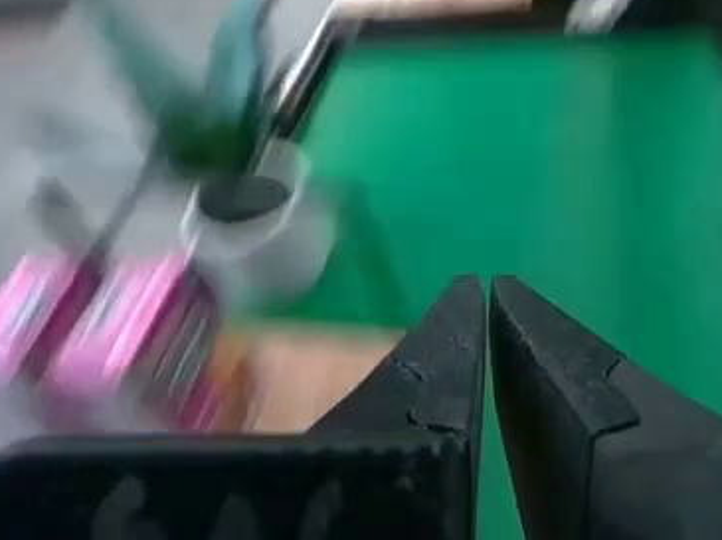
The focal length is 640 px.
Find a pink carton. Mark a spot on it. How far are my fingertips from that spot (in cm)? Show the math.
Where the fingertips would meet: pixel (486, 302), depth ≈ 11.0 cm
Pink carton: pixel (133, 360), depth ≈ 28.6 cm
Ahead = object depth − fingertip depth = 28.6 − 11.0 = 17.6 cm
Right of the fingertips ≈ -14.2 cm
Down from the fingertips ≈ 5.8 cm
Distance = √(ahead² + right² + down²) = √(17.6² + (-14.2)² + 5.8²) = 23.3 cm
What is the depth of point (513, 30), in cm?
71.3
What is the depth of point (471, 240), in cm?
51.5
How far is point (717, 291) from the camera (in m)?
0.44
